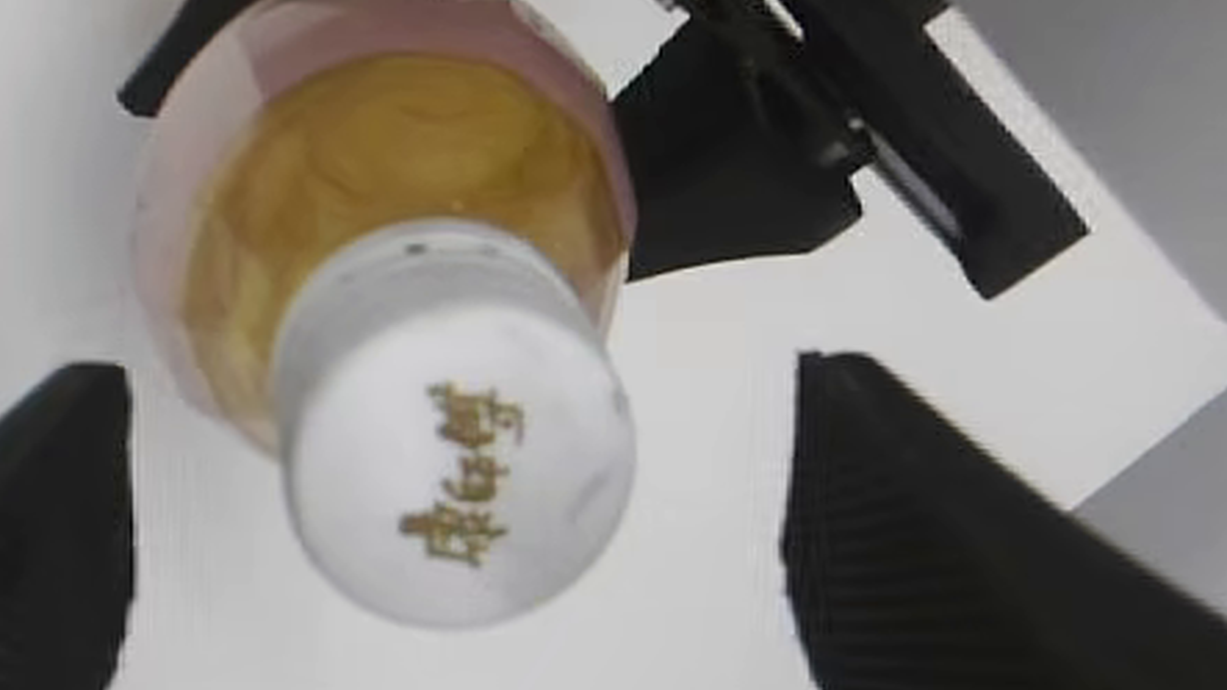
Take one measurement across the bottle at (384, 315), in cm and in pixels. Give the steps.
Actual span ~ 5.8 cm
Opposite edges: (236, 429), (617, 137)
Apparent span = sqrt((617 - 236)**2 + (429 - 137)**2) = 480 px
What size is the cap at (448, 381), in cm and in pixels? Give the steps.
Actual span ~ 3.7 cm
Opposite edges: (422, 221), (487, 623)
Apparent span = sqrt((487 - 422)**2 + (623 - 221)**2) = 407 px
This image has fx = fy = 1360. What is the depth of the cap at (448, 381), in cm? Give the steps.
Depth = focal length * actual span / apparent span = 1360 * 3.7 / 407 = 12.4 cm
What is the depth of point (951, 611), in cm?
8.9
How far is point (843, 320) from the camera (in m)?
0.50
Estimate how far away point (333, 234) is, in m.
0.14
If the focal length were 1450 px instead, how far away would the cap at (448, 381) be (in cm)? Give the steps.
Depth = focal length * actual span / apparent span = 1450 * 3.7 / 407 = 13.2 cm
